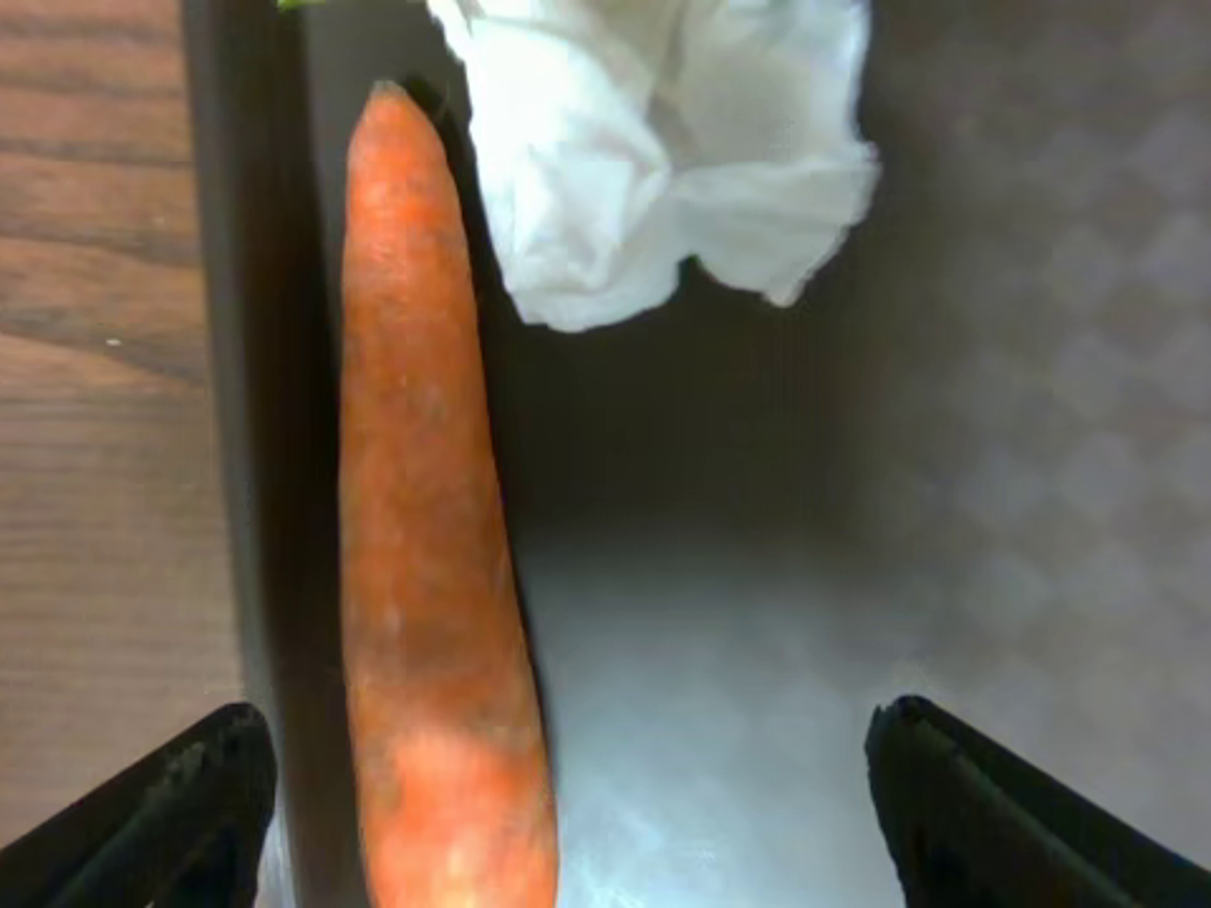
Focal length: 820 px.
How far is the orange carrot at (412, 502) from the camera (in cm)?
11.6
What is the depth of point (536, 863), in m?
0.115
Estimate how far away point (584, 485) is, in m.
0.138
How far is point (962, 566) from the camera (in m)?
0.139
